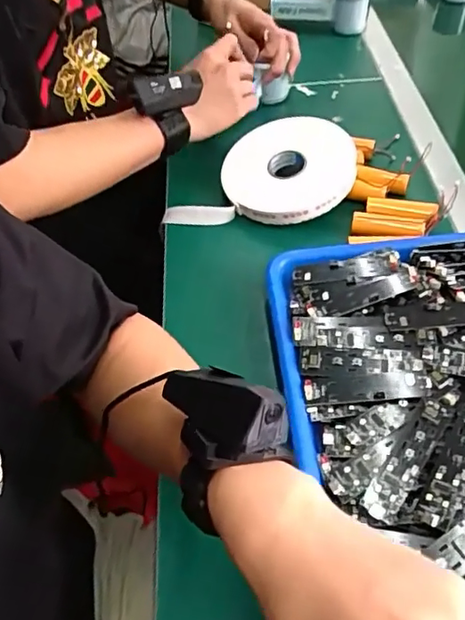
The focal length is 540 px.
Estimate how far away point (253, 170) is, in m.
0.575
